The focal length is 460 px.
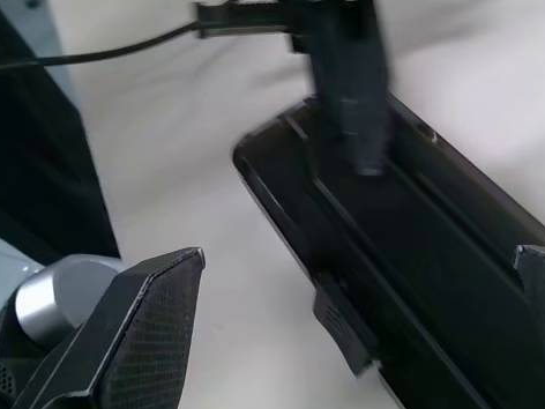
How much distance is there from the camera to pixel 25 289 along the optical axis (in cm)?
39.2

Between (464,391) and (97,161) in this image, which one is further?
(97,161)

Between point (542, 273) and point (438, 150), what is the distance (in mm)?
93

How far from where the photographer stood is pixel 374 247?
0.508ft

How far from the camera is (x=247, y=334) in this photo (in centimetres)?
17.6

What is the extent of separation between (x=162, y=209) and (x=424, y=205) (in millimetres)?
128

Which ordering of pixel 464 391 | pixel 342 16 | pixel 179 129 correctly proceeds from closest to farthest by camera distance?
pixel 464 391 < pixel 342 16 < pixel 179 129

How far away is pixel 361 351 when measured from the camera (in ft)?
0.488

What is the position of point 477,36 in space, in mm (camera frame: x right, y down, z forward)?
(105, -86, 231)

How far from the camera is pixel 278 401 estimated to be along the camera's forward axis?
0.536ft

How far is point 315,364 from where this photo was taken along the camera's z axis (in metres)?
0.163

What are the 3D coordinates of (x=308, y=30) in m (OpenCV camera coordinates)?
(0.014, -0.068, 0.181)

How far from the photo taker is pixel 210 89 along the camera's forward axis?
26.4 cm

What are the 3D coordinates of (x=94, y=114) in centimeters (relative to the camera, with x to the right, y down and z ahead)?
(-10.6, -5.3, 28.0)

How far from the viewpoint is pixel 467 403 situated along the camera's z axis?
125 mm

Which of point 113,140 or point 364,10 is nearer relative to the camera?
point 364,10

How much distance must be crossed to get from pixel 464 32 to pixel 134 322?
230 mm

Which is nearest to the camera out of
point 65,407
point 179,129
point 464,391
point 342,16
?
point 65,407

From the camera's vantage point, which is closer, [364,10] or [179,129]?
[364,10]

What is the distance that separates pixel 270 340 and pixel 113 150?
0.493 ft

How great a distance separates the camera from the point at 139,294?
0.072 meters
